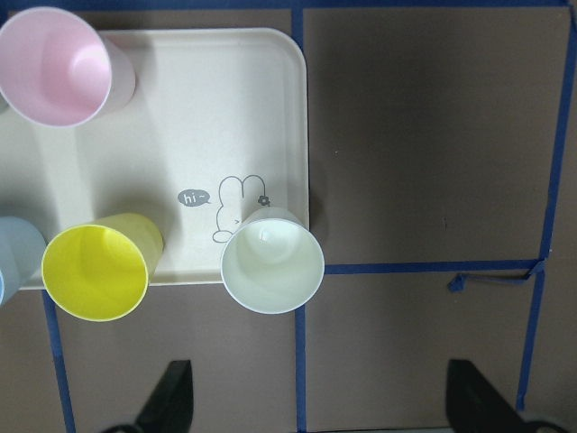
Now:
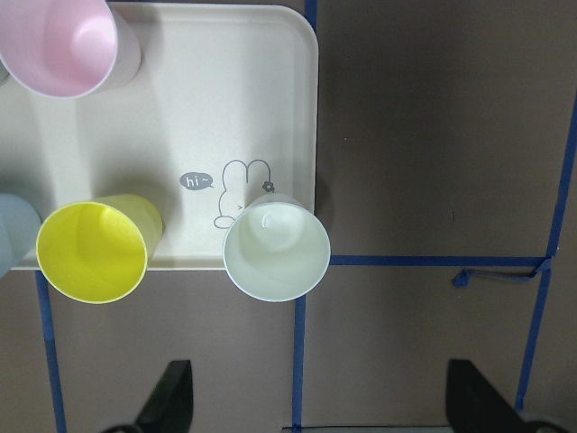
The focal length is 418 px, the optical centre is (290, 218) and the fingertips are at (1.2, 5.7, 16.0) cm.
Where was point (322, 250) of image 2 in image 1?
[317, 262]
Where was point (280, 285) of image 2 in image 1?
[278, 297]
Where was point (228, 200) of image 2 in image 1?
[225, 215]
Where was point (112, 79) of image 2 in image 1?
[108, 105]
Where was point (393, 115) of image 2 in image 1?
[382, 127]
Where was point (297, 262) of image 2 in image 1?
[293, 274]
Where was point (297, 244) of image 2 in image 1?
[292, 257]
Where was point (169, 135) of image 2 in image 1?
[165, 155]
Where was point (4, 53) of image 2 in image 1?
[3, 86]
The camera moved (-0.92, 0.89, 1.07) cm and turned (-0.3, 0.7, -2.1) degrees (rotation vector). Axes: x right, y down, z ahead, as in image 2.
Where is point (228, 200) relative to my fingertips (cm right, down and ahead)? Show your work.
Match in image 1: (225, 215)
Lens distortion: small
Without the rotation = (225, 215) rotated by (0.3, -0.7, 2.1) degrees = (220, 210)
Shift in y = 210 − 200 = 10 px
Pixels from centre = 210 − 218 = -8 px
Depth = (focal length × move down − pixels from centre × move ahead) / shift = (418 × 0.89 − (-8) × 1.07) / 10 = (372.02 − (-8.56)) / 10 = 380.58 / 10 = 38.1 cm
Right of the camera = (x − centre x) × depth / focal length = (228 − 290) × 38.1 / 418 = -5.7 cm
Down from the camera = (y − centre y) × depth / focal length = (200 − 218) × 38.1 / 418 = -1.6 cm
From the fingertips = (right, down, depth) − fingertips = (-5.7, -1.6, 38.1) − (1.2, 5.7, 16.0) = (-6.9, -7.3, 22.1) cm
Would closing now pinch that exact spot? no
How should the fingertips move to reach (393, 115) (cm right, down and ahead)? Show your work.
Match in image 1: (382, 127)
Lens distortion: small
Without the rotation = (382, 127) rotated by (0.3, -0.7, 2.1) degrees = (380, 128)
Shift in x = 380 − 393 = -13 px
Pixels from centre = 380 − 290 = 90 px
Depth = (focal length × move right − pixels from centre × move ahead) / shift = (418 × (-0.92) − 90 × 1.07) / (-13) = (-384.56 − 96.3) / (-13) = -480.86 / (-13) = 37.0 cm
Right of the camera = (x − centre x) × depth / focal length = (393 − 290) × 37.0 / 418 = 9.1 cm
Down from the camera = (y − centre y) × depth / focal length = (115 − 218) × 37.0 / 418 = -9.1 cm
From the fingertips = (right, down, depth) − fingertips = (9.1, -9.1, 37.0) − (1.2, 5.7, 16.0) = (7.9, -14.8, 21.0) cm
Would closing now pinch that exact spot? no
